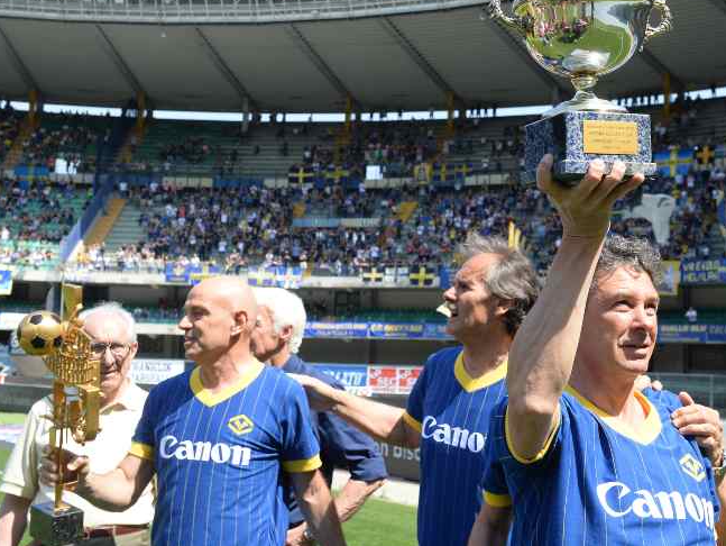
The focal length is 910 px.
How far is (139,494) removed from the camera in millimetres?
3685

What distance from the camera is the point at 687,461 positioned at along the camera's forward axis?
248cm

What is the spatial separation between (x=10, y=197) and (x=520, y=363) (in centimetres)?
3950

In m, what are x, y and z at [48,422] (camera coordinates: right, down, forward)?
(-1.37, 0.65, 3.99)

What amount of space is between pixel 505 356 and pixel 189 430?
4.23 ft

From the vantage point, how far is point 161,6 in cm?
3267

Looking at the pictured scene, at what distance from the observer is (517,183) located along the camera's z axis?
34.3 metres

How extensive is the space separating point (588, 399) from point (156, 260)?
33.9 meters

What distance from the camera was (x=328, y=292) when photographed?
118 feet

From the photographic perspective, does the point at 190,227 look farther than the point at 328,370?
Yes

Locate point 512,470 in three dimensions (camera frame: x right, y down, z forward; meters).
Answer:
(0.39, 0.51, 2.37)

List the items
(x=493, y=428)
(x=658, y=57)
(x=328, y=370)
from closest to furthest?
(x=493, y=428)
(x=328, y=370)
(x=658, y=57)

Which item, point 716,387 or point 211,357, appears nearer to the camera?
point 211,357

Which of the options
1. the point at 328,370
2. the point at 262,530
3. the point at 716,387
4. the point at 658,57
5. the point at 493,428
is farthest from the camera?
the point at 658,57

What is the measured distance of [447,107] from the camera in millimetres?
38261

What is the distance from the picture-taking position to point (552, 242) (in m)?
29.7

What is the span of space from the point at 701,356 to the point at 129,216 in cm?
2309

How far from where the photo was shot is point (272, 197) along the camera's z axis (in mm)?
38318

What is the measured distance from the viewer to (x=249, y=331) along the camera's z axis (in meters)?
3.79

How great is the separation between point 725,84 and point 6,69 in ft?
94.5

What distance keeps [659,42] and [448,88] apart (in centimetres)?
926

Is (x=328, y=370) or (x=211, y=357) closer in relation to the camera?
(x=211, y=357)

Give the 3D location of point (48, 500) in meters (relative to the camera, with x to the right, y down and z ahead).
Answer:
(-1.33, 0.96, 3.88)
